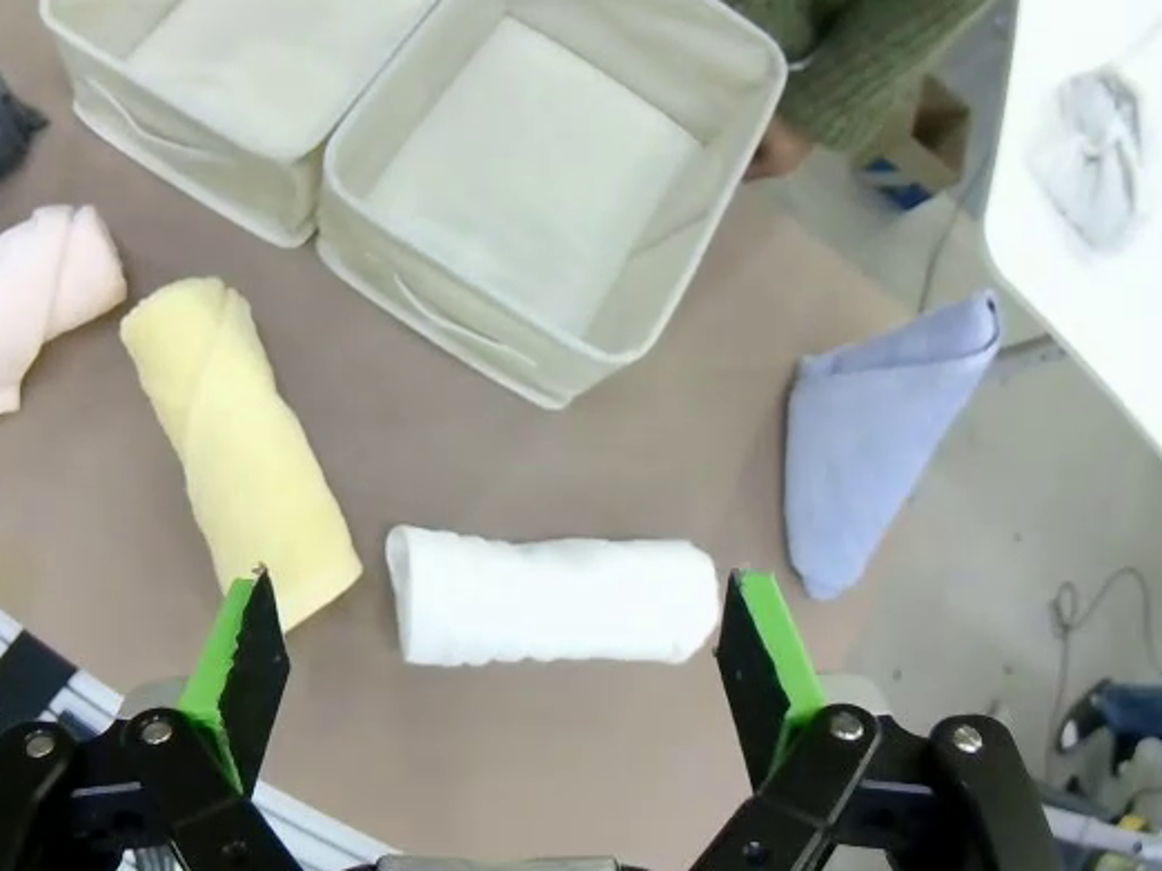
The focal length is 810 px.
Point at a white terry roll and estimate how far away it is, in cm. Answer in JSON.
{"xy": [479, 600], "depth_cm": 47.2}
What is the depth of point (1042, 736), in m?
1.708
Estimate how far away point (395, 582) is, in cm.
50.0
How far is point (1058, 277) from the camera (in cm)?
75.9
